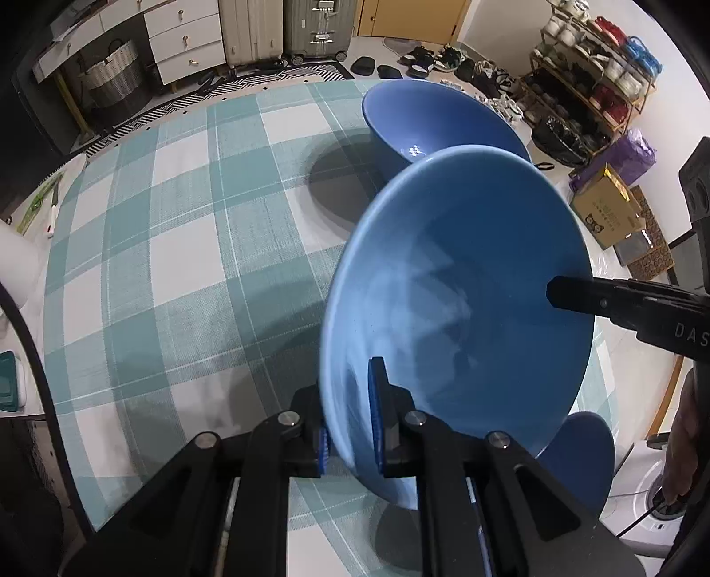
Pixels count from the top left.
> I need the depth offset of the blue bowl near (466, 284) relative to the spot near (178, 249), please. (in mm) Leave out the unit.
-48
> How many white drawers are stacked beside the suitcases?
Three drawers
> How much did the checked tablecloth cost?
I can't tell the tablecloth's price from the photo.
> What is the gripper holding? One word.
Bowl
